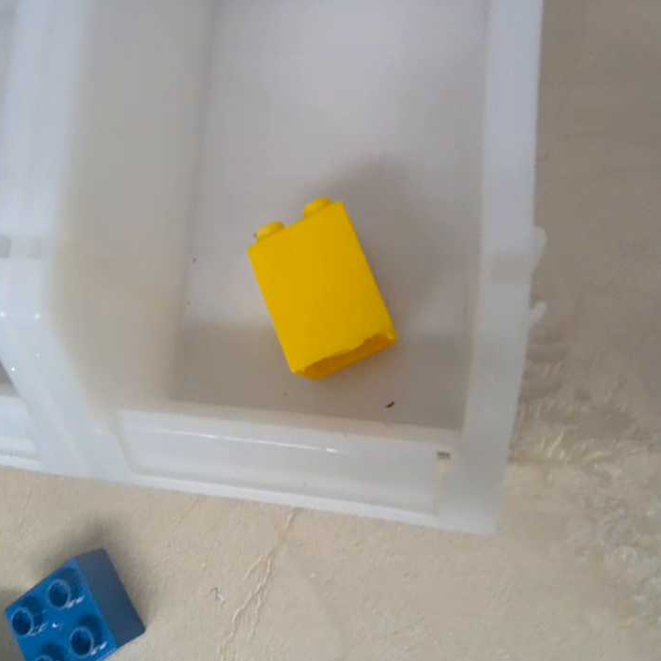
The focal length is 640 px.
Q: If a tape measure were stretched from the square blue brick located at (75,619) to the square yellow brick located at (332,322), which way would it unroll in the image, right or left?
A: right
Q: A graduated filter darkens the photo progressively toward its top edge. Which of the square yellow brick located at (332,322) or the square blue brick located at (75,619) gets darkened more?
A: the square yellow brick
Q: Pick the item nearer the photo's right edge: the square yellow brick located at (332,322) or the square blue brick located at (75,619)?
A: the square yellow brick
